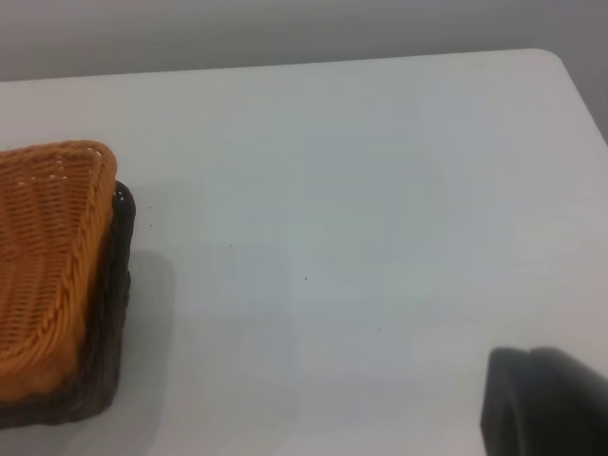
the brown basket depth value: 411 mm
